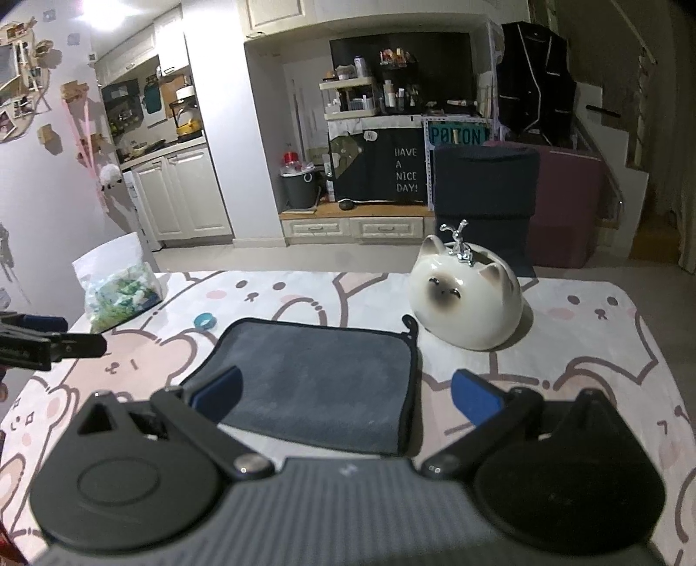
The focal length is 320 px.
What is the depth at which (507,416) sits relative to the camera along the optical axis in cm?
7.2

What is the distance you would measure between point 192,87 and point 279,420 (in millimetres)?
2405

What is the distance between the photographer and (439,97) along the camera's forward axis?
1.83 m

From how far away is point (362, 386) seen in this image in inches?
14.98

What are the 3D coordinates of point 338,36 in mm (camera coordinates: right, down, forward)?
(-64, -1766, 1685)

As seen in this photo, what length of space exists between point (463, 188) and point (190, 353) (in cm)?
95.5

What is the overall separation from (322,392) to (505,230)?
998 millimetres

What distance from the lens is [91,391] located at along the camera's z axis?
0.42 meters

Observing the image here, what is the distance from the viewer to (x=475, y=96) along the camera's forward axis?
1765mm

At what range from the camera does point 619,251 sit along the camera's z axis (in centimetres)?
171.2

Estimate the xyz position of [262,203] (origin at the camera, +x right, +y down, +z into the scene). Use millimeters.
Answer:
(-602, -655, 2177)

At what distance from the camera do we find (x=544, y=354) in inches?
15.09

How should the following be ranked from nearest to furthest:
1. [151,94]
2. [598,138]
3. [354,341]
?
[354,341], [598,138], [151,94]

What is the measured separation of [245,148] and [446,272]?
196.5cm

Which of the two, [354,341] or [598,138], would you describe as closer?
[354,341]

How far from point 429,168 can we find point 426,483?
196.5 centimetres

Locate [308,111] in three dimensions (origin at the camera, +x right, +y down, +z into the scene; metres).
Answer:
(-0.291, -1.377, 2.123)

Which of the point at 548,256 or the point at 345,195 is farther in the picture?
the point at 345,195

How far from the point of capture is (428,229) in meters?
2.00

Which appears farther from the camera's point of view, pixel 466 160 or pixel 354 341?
pixel 466 160

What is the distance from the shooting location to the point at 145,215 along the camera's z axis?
2.48m

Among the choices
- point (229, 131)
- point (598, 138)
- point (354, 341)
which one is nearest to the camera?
point (354, 341)

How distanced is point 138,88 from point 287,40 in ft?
5.70
